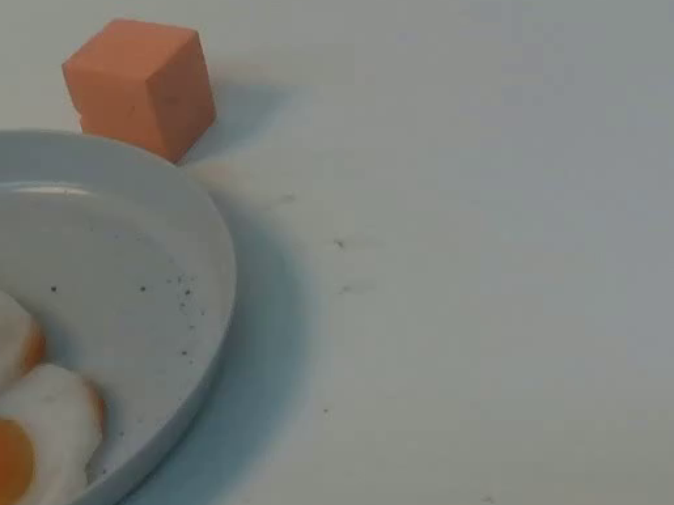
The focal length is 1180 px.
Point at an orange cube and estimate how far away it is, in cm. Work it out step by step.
Pixel: (135, 72)
Edges: (64, 76), (213, 99)
Size in pixels = √((213 - 64)² + (99 - 76)²) = 151 px
Real size ≈ 5.7 cm
Depth = focal length · real size / size in pixels = 1180 · 5.7 / 151 = 44.5 cm
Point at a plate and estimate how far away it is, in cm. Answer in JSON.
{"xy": [59, 212], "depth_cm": 41.8}
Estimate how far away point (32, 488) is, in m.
0.322
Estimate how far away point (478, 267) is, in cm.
38.9
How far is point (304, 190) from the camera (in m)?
0.430
